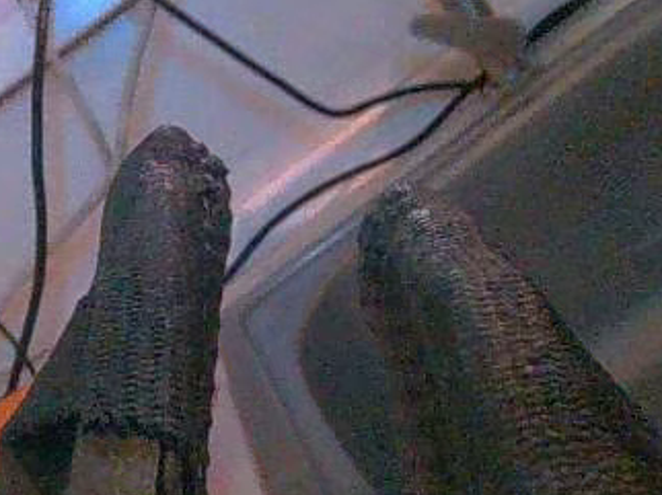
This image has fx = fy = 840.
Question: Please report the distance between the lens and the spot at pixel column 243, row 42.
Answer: 56.2 cm.

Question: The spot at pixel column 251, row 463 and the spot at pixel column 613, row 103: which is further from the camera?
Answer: The spot at pixel column 613, row 103.

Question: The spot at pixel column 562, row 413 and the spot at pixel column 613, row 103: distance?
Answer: 50.6 cm.

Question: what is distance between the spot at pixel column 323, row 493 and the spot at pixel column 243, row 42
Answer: 35.1 cm.

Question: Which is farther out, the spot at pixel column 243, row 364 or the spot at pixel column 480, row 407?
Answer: The spot at pixel column 243, row 364.

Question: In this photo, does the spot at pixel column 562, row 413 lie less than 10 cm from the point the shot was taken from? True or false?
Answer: True.

